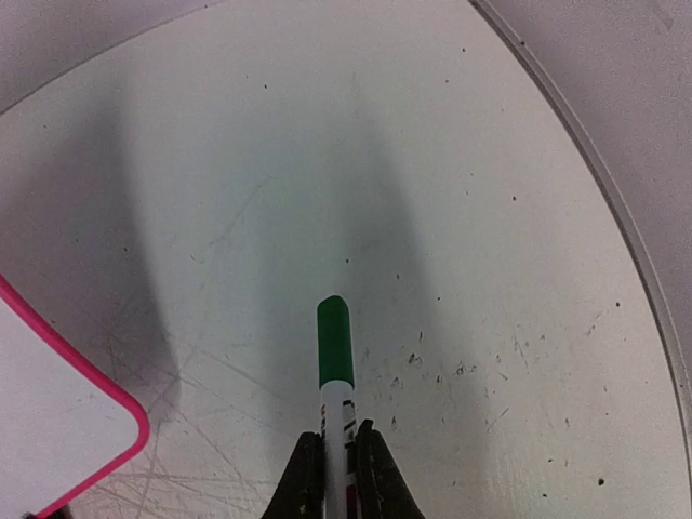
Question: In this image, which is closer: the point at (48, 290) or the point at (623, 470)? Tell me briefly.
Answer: Should be the point at (623, 470).

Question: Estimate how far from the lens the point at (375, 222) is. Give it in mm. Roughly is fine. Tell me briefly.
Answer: About 215 millimetres from the camera.

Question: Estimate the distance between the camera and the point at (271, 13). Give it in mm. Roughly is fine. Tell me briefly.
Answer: Somewhere near 310 millimetres.

